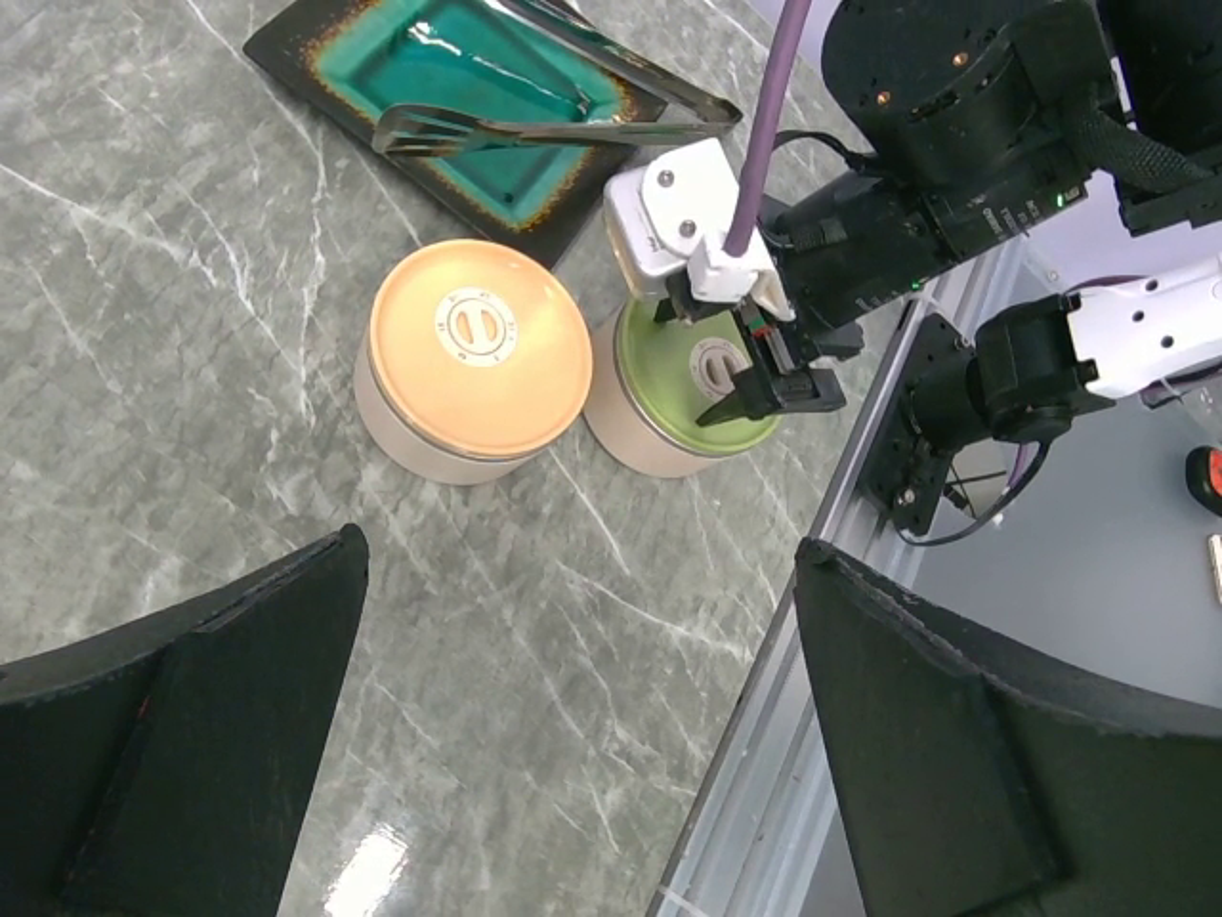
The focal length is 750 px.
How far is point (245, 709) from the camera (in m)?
0.101
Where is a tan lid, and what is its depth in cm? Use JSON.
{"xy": [482, 358], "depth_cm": 37.6}
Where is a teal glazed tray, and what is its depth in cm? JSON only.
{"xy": [358, 58], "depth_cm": 44.8}
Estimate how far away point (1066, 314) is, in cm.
46.7
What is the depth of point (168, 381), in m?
0.370
